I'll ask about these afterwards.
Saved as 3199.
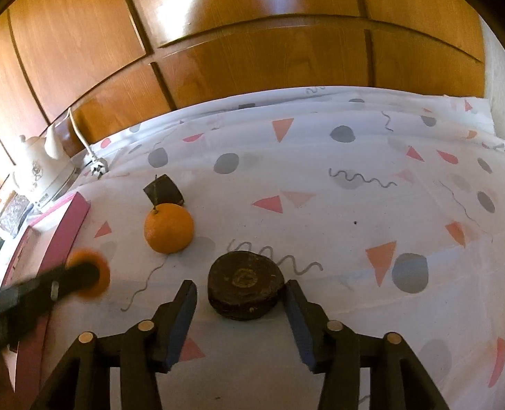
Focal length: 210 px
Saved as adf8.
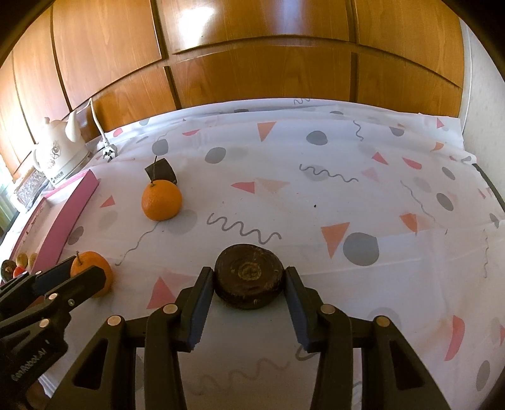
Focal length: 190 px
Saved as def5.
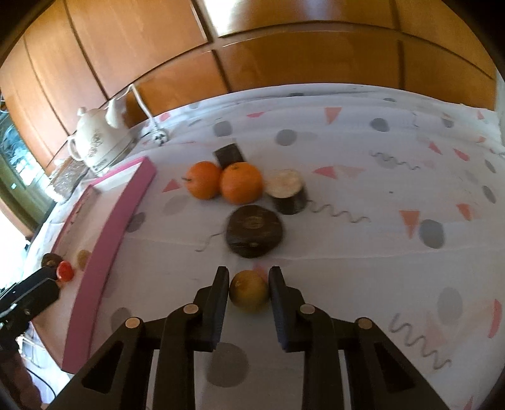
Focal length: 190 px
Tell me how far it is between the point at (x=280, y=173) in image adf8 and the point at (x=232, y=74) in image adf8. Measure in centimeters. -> 27.4 cm.
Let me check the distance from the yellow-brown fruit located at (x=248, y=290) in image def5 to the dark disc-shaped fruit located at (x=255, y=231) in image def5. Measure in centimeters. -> 4.6 cm.
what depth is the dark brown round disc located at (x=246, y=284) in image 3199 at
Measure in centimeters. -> 10.4 cm.
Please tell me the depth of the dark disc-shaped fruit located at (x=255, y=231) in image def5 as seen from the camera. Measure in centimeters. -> 13.3 cm.
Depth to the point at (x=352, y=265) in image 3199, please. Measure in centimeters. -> 12.1 cm.
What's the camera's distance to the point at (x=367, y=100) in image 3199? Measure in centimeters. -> 28.7 cm.
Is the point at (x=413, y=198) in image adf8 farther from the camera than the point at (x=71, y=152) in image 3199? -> No.
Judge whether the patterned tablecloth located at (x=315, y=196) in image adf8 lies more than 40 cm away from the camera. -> No.
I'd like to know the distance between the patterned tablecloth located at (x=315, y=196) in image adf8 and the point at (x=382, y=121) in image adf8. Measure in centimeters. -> 28.7 cm.
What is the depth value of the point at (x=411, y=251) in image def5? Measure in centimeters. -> 10.7 cm.
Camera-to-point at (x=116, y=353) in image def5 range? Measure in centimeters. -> 4.6 cm.
